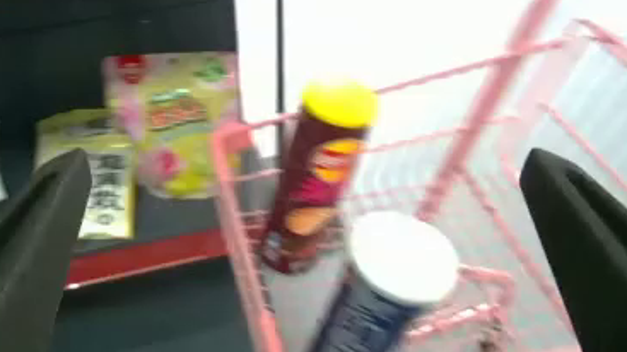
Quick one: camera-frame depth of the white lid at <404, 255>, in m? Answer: 0.320
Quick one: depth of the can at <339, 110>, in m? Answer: 0.451
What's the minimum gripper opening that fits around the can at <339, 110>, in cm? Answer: 5.7
